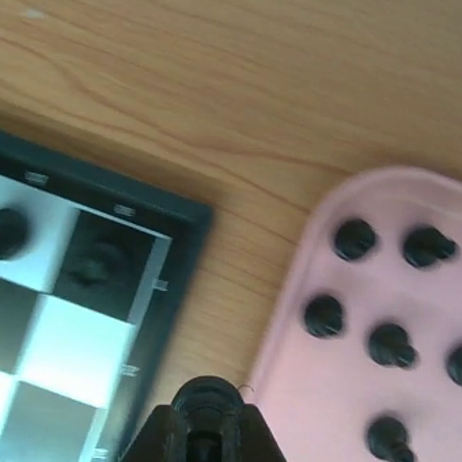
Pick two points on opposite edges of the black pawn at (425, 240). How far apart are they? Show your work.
True span ≈ 1.4 cm
Edges: (420, 225), (434, 262)
Span in pixels = √((434 − 420)² + (262 − 225)²) = 40 px
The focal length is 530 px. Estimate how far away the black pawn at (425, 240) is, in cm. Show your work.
Depth = focal length × true span ÷ span in pixels = 530 × 1.4 ÷ 40 = 18.6 cm
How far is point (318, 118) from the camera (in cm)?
19.3
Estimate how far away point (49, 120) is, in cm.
19.4
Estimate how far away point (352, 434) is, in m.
0.196
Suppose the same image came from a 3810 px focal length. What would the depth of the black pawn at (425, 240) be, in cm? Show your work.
Depth = focal length × true span ÷ span in pixels = 3810 × 1.4 ÷ 40 = 133.3 cm
